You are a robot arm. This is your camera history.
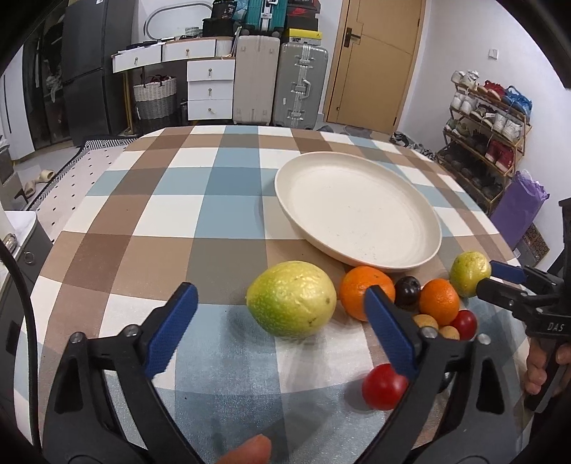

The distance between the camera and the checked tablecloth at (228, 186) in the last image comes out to 0.274 m.
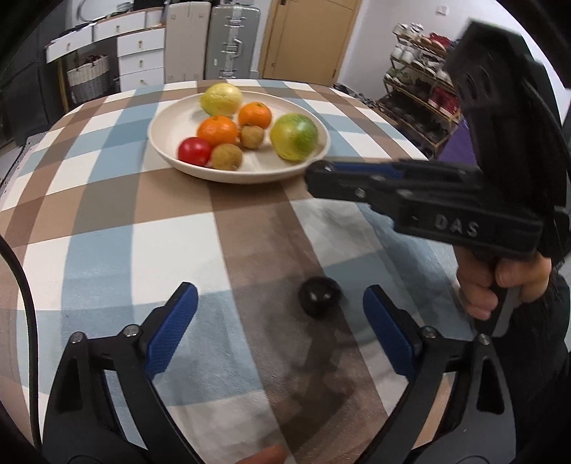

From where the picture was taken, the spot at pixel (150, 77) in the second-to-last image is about 1.372 m away.
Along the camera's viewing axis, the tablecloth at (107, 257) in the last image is 0.134 m out.
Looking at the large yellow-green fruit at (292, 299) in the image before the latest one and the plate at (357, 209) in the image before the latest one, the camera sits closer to the large yellow-green fruit.
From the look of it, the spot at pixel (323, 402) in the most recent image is 0.106 m from the camera.
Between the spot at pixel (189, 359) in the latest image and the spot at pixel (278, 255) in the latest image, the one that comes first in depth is the spot at pixel (189, 359) in the latest image.
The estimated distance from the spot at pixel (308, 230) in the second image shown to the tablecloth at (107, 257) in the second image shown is 0.174 m.
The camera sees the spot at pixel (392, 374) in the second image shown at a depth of 0.122 m.
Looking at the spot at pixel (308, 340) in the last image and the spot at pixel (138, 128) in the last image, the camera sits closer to the spot at pixel (308, 340) in the last image.
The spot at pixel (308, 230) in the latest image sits 0.192 m from the camera.
